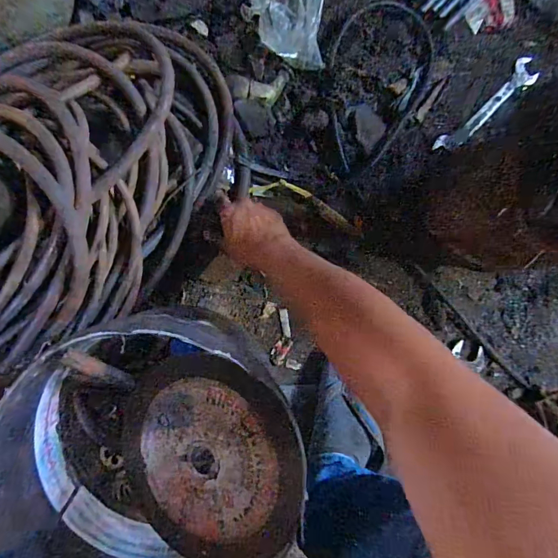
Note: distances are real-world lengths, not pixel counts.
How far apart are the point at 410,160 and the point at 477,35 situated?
0.25 m

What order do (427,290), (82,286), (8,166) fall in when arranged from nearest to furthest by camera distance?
(8,166)
(82,286)
(427,290)

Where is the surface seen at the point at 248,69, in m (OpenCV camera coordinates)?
(-0.047, -0.319, 0.587)

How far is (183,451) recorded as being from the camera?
37.1 centimetres

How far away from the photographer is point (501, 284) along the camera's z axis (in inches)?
24.47

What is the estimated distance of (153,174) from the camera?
0.47 meters

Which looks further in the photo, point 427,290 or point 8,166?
point 427,290

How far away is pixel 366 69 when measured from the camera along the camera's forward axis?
2.015 ft

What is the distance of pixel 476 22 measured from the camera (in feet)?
2.10

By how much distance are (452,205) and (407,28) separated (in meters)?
0.30

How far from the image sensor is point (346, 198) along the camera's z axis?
60.3 centimetres

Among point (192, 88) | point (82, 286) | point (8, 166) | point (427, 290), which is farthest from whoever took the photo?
point (427, 290)

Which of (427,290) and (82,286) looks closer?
(82,286)

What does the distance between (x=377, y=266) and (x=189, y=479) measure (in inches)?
15.69

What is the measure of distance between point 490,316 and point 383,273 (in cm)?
18.8

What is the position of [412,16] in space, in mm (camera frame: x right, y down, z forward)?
(219, -431, 631)

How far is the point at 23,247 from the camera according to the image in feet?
1.38

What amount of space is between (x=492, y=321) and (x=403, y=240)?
0.19 metres

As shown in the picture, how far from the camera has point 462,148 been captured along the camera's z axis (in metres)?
0.62

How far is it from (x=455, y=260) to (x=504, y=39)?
0.39 meters

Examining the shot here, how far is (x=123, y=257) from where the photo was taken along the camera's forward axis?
0.49 m

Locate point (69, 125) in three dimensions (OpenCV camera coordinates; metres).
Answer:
(-0.216, -0.159, 0.401)

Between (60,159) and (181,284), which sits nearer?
(60,159)
